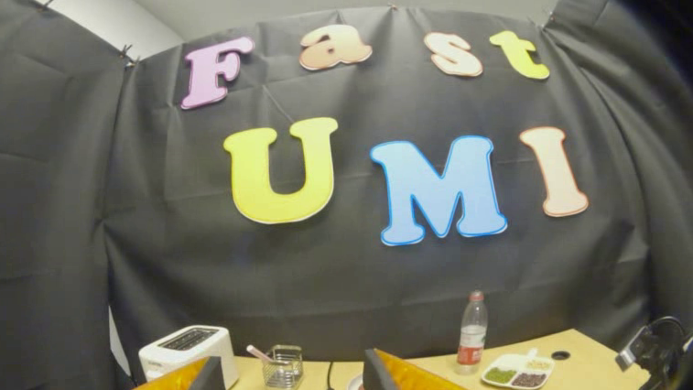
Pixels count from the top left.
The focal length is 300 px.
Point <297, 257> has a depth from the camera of 30.6 inches.
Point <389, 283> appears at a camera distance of 29.8 inches.
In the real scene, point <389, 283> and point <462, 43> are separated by 40.6 inches, point to point.
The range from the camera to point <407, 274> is 29.8 inches.
